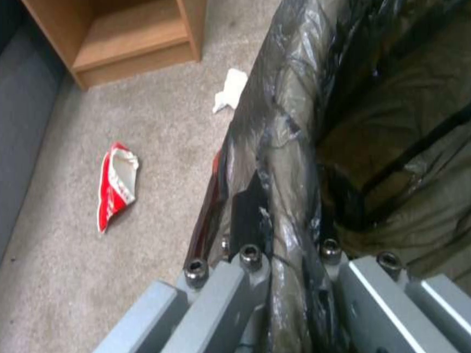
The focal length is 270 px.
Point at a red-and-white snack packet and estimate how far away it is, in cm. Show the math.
Pixel: (114, 182)
Edge pixels: (99, 186), (135, 190)
Span in the image = sqrt((135 - 99)^2 + (190 - 186)^2) = 36 px
Actual span ≈ 8.0 cm
Depth = focal length * actual span / span in the image = 270 * 8.0 / 36 = 60.0 cm
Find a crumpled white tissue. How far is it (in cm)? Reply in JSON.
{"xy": [229, 90], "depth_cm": 68.6}
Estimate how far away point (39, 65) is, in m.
0.802
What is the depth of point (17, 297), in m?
0.590
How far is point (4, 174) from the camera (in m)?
0.659
